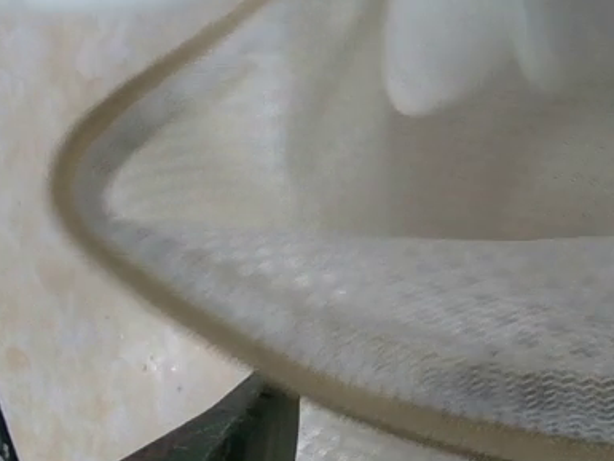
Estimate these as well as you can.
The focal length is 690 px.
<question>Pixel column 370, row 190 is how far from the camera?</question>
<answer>20.7 cm</answer>
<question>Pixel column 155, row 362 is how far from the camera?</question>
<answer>27.7 cm</answer>
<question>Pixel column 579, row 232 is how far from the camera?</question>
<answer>16.6 cm</answer>
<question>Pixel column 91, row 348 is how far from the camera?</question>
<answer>30.7 cm</answer>
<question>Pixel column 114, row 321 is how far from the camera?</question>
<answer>29.6 cm</answer>
